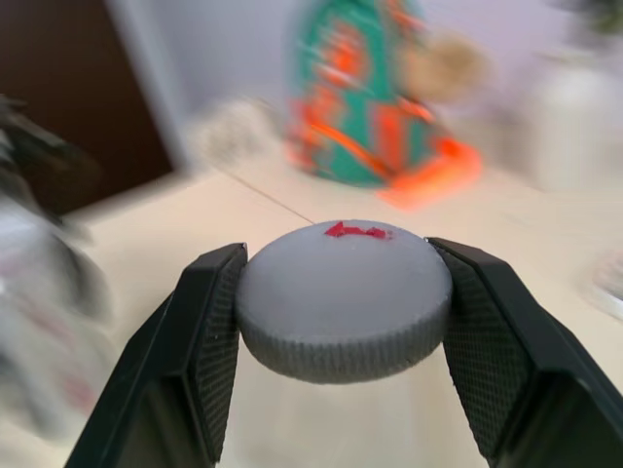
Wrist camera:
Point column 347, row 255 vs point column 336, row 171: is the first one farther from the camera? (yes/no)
no
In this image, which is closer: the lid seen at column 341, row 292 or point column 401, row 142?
the lid seen at column 341, row 292
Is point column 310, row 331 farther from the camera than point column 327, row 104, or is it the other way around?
point column 327, row 104
